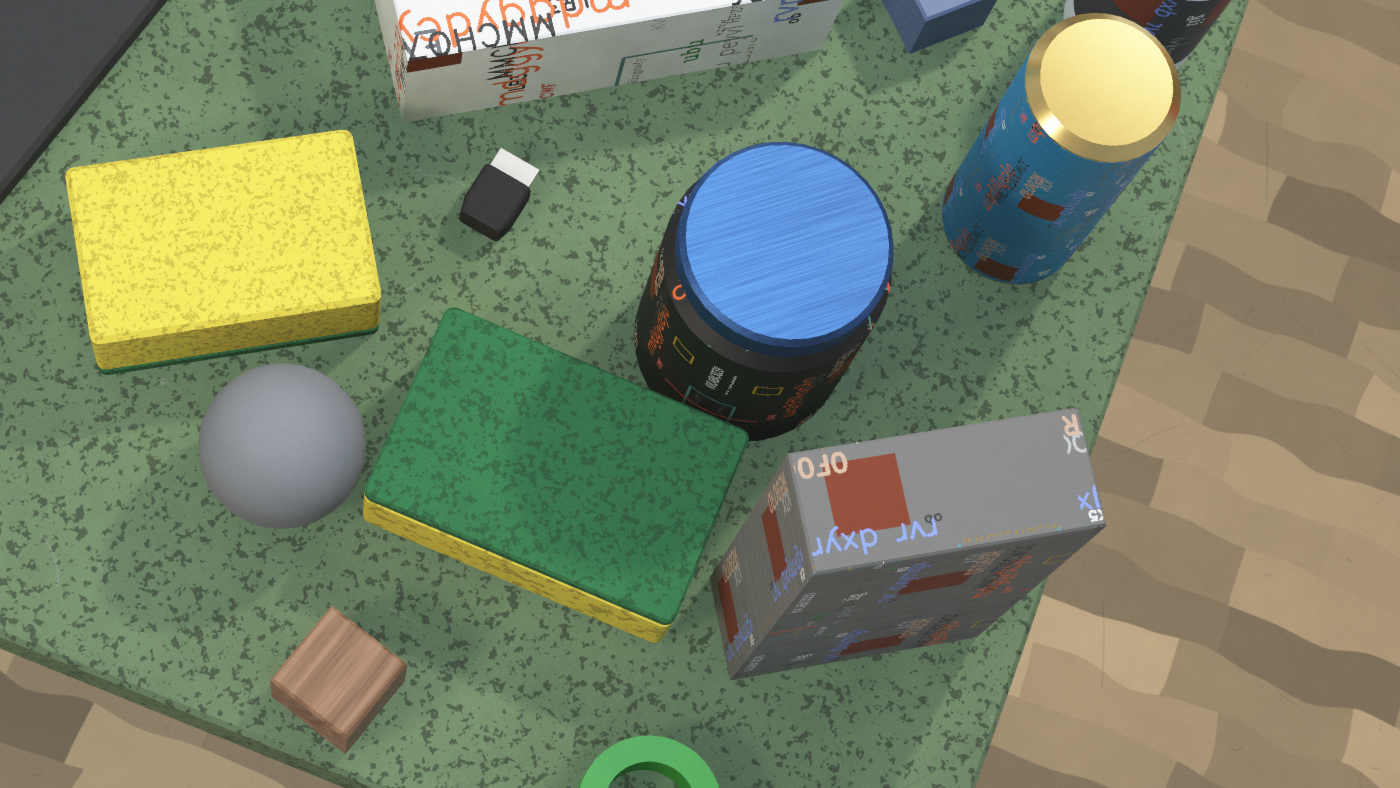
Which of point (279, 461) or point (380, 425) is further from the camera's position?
point (380, 425)

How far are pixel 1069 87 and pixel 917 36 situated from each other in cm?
13.8

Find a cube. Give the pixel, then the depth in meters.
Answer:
[338,679], 0.907 meters

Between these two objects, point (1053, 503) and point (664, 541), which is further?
point (664, 541)

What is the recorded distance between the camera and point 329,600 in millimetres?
947

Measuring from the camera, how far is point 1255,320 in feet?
6.06

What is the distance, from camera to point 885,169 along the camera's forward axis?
3.352 feet

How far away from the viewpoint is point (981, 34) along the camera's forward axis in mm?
1043

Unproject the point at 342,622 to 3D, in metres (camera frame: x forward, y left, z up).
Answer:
(0.913, 0.120, -0.077)

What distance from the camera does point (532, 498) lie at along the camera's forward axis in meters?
0.93

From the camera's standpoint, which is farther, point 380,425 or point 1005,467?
point 380,425

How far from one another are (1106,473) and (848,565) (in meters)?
1.03

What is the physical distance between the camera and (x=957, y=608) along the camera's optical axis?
905 mm

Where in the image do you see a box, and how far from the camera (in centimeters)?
(903, 541), 80.3 centimeters

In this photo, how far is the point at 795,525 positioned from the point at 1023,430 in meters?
0.07

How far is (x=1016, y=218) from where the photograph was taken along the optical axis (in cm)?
95.4

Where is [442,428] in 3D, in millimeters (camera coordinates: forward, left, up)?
(931, 88, -12)

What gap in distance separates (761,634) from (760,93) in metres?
0.23

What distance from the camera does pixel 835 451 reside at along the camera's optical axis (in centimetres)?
80.8
